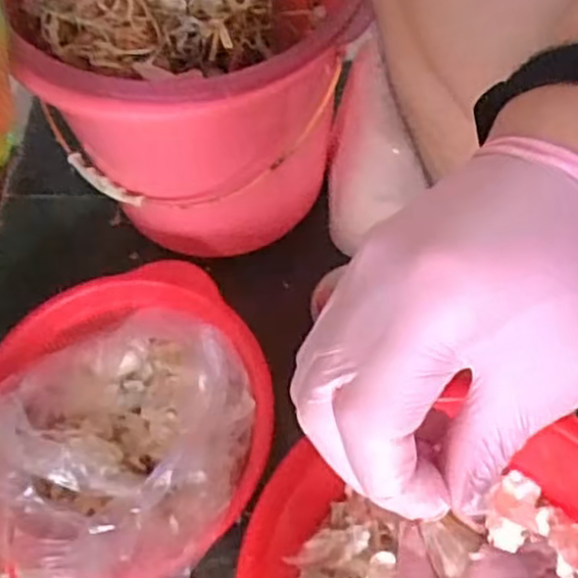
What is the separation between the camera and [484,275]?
0.678 ft

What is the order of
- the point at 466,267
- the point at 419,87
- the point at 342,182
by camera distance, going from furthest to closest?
the point at 342,182, the point at 419,87, the point at 466,267

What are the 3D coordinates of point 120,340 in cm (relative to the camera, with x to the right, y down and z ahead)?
(-16.9, 5.0, 74.9)

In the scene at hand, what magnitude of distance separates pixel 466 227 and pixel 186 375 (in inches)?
21.61

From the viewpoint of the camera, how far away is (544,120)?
0.838 ft

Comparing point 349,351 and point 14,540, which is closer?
point 349,351

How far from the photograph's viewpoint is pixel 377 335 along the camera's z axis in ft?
0.68

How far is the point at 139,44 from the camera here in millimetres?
578

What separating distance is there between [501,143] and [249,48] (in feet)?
1.35

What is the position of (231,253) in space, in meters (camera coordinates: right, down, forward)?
(-0.066, -0.042, 0.855)

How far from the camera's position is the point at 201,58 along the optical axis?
0.60m

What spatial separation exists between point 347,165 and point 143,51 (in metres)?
0.26

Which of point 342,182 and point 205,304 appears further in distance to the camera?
point 342,182

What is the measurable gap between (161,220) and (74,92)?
0.792ft

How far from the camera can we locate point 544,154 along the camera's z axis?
23.7 cm

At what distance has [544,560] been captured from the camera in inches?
9.15

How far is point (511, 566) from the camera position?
214mm

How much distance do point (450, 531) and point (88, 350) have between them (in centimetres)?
58.2

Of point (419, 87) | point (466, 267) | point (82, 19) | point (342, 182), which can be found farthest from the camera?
point (342, 182)

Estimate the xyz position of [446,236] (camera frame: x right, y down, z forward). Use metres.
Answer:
(0.046, -0.015, 0.215)

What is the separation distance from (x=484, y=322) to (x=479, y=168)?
0.06 m

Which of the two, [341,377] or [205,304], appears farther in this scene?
[205,304]

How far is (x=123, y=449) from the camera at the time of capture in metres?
0.74
